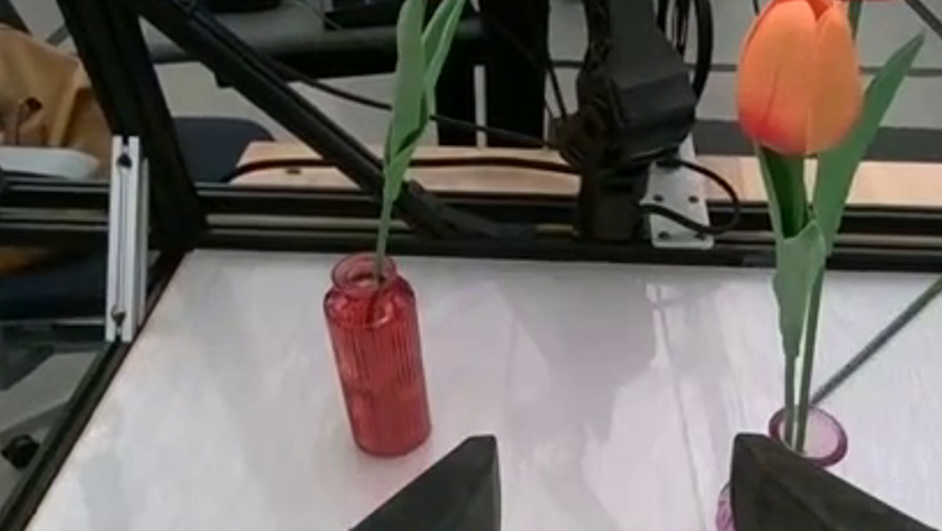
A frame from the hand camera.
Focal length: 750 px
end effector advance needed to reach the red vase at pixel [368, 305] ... 29.6 centimeters
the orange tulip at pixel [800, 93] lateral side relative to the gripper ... right
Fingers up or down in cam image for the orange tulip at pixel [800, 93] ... up
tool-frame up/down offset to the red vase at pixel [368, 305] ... 7.0 centimeters down
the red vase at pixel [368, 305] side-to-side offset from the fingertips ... 10.8 centimeters to the left
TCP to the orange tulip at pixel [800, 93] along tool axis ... 11.0 centimeters
